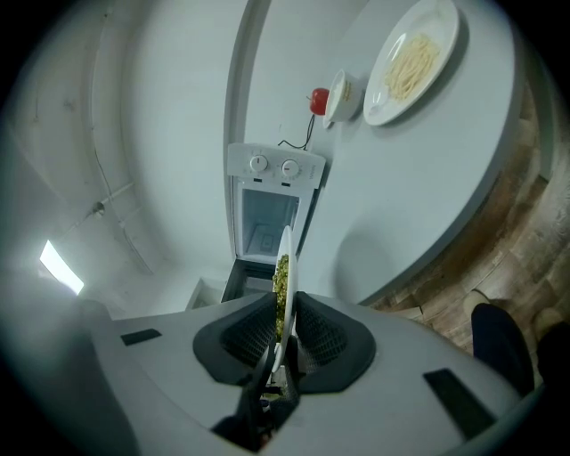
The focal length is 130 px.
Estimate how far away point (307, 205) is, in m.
0.402
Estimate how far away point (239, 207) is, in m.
0.411
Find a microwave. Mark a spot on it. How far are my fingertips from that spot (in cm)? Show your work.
Where the fingertips would meet: at (277, 291), depth ≈ 10.7 cm
Microwave: at (276, 183), depth ≈ 36.6 cm
Forward = object depth - fingertip depth = 36.6 - 10.7 = 25.9 cm
Right of the fingertips ≈ -2.0 cm
Down from the fingertips ≈ -18.0 cm
Distance = sqrt(forward^2 + right^2 + down^2) = sqrt(25.9^2 + (-2.0)^2 + (-18.0)^2) = 31.6 cm
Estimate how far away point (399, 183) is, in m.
0.104
